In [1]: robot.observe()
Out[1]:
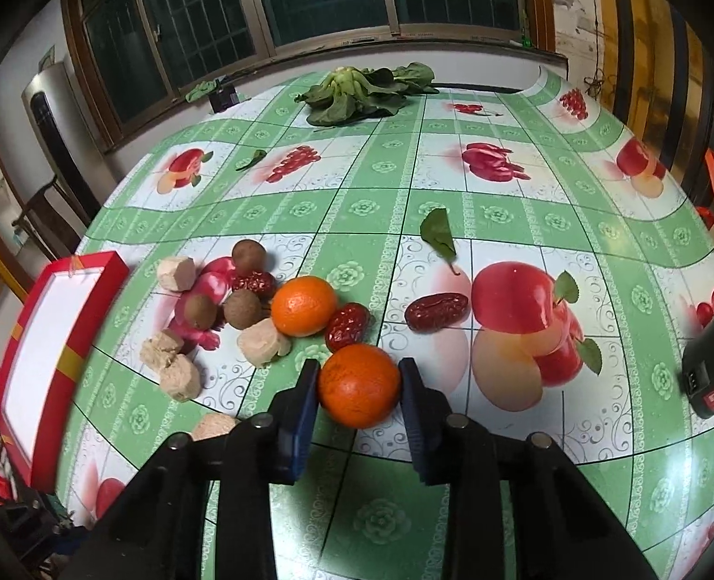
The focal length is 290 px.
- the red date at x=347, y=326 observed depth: 12.9 cm.
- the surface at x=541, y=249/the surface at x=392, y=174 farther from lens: The surface at x=392, y=174.
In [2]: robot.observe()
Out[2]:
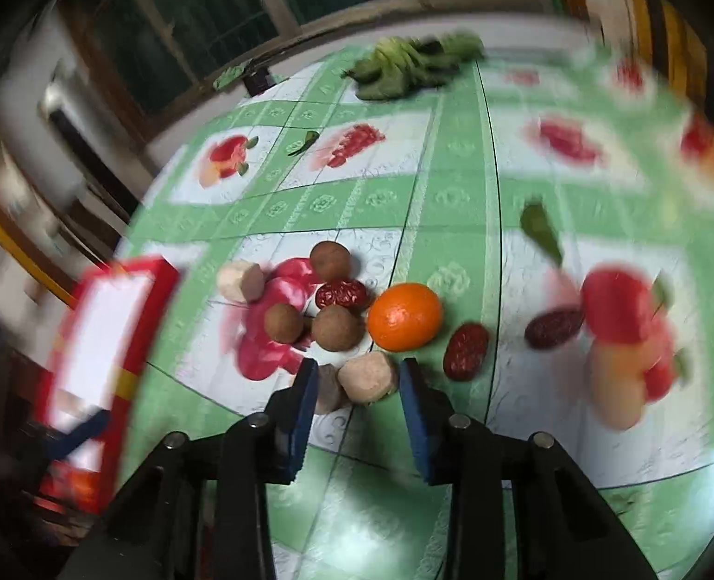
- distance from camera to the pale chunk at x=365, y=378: 11.7 cm.
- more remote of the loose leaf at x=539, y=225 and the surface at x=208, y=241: The surface at x=208, y=241.
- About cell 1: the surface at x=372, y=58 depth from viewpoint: 91.1 cm.
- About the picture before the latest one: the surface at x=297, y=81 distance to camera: 43.3 cm.
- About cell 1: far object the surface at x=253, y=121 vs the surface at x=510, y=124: The surface at x=253, y=121.
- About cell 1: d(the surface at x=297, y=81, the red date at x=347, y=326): 52.8 cm.
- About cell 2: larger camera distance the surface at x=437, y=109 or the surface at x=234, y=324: The surface at x=437, y=109.
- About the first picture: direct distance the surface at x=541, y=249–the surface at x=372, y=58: 121.8 cm.
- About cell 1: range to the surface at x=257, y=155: 32.6 cm.
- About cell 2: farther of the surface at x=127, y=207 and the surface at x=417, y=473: The surface at x=127, y=207.
